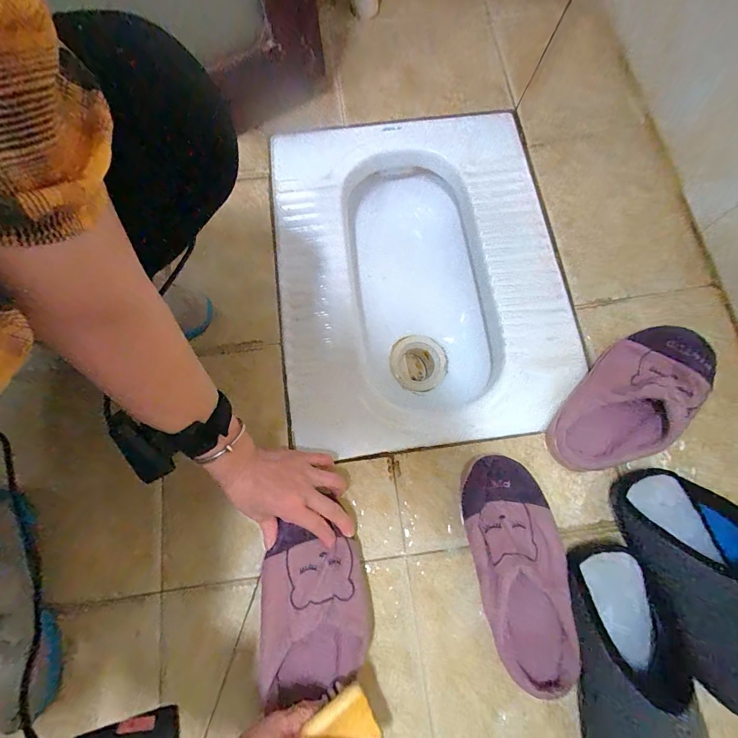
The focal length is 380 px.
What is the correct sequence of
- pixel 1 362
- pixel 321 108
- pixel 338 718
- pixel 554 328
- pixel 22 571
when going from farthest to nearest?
1. pixel 321 108
2. pixel 554 328
3. pixel 22 571
4. pixel 338 718
5. pixel 1 362

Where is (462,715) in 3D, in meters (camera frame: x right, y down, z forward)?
(0.104, 0.384, 0.420)

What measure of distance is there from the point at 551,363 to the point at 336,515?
1.165 feet

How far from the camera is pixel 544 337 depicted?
1.798ft

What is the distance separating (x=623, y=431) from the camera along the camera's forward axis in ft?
1.54

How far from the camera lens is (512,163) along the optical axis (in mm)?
614

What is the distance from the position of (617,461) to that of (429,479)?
0.752 ft

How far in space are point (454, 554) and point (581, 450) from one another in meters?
0.21

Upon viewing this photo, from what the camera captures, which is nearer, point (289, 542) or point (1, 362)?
point (1, 362)

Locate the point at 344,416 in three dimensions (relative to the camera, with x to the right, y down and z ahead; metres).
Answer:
(-0.034, 0.066, 0.528)

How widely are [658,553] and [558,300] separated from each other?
0.34m

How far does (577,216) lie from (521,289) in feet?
0.52

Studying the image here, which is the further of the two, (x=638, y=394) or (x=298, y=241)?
(x=298, y=241)

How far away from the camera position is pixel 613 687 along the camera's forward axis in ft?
1.34

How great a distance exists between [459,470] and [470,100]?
28.54 inches

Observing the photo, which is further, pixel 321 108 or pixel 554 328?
pixel 321 108

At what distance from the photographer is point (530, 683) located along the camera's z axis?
40.6 centimetres

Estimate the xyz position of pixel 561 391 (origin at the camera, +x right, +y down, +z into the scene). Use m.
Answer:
(0.260, 0.030, 0.510)

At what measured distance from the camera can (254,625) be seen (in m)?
0.45

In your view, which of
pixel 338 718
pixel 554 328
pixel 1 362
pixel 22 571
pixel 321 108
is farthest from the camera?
pixel 321 108

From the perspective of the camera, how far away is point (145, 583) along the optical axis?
458mm

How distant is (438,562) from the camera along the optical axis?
1.517 ft

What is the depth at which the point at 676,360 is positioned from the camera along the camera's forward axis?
0.48 meters
